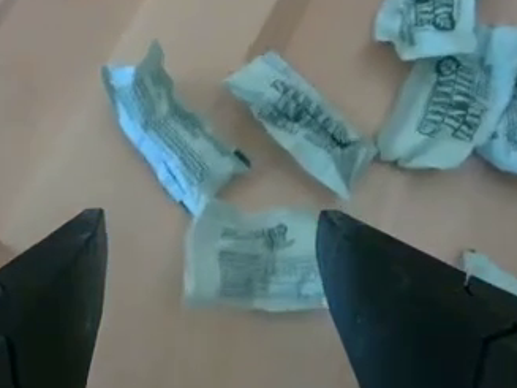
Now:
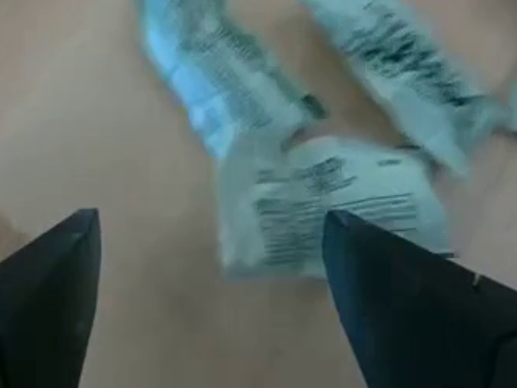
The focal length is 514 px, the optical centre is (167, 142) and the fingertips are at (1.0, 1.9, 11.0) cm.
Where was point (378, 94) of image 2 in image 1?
[284, 146]
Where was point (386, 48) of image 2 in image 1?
[288, 113]
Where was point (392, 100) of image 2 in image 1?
[294, 149]
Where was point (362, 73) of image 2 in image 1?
[273, 131]
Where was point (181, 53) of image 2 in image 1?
[144, 129]
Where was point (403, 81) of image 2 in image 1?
[301, 135]
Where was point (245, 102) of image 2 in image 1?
[193, 159]
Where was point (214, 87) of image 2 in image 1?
[170, 151]
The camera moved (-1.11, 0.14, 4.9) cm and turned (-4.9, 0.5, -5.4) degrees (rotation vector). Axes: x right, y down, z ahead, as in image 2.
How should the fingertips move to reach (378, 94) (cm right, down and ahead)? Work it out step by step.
Same point in image 1: (284, 146)
Lens distortion: small
With the camera's turn undone = (284, 146) rotated by (4.9, -0.5, 5.4) degrees = (281, 113)
Parallax in x = 281 - 378 = -97 px
Pixels from centre = 281 - 167 = 114 px
Depth = (focal length * move right - pixels from centre * move ahead) / parallax = (514 * (-1.11) - 114 * 4.9) / (-97) = (-570.54 - 558.6) / (-97) = -1129.14 / (-97) = 11.6 cm
Right of the camera = (x - centre x) * depth / focal length = (378 - 167) * 11.6 / 514 = 4.8 cm
Down from the camera = (y - centre y) * depth / focal length = (94 - 142) * 11.6 / 514 = -1.1 cm
From the fingertips = (right, down, depth) - fingertips = (4.8, -1.1, 11.6) - (1.0, 1.9, 11.0) = (3.8, -3.0, 0.6) cm
Between the fingers? no
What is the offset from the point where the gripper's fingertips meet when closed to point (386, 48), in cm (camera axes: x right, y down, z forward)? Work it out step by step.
Same point in image 1: (288, 113)
Lens distortion: small
With the camera's turn undone = (288, 113) rotated by (4.9, -0.5, 5.4) degrees = (288, 80)
Parallax in x = 288 - 386 = -98 px
Pixels from centre = 288 - 167 = 121 px
Depth = (focal length * move right - pixels from centre * move ahead) / parallax = (514 * (-1.11) - 121 * 4.9) / (-98) = (-570.54 - 592.9) / (-98) = -1163.44 / (-98) = 11.9 cm
Right of the camera = (x - centre x) * depth / focal length = (386 - 167) * 11.9 / 514 = 5.1 cm
Down from the camera = (y - centre y) * depth / focal length = (48 - 142) * 11.9 / 514 = -2.2 cm
From the fingertips = (right, down, depth) - fingertips = (5.1, -2.2, 11.9) - (1.0, 1.9, 11.0) = (4.1, -4.1, 0.9) cm
Between the fingers? no
